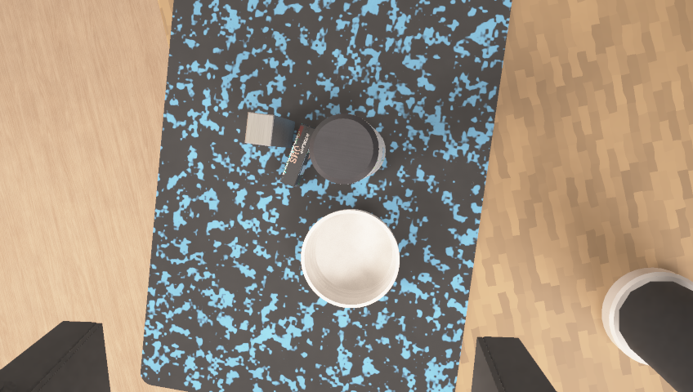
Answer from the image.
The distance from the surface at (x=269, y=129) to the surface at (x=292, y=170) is 7.1 cm.
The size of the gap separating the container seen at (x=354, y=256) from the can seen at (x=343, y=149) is 2.9 cm.
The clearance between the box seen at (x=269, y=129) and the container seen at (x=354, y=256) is 7.6 cm.
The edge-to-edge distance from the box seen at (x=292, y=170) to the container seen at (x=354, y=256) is 4.1 cm.
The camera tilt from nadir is 8 degrees.
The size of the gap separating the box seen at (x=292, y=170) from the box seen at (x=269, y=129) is 0.5 cm.
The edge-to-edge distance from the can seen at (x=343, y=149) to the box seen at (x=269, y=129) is 4.2 cm.
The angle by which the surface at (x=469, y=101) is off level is 0 degrees.
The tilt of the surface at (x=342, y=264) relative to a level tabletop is 0 degrees.
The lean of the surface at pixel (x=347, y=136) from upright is 90 degrees.
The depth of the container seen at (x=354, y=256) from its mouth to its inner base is 3.6 cm.
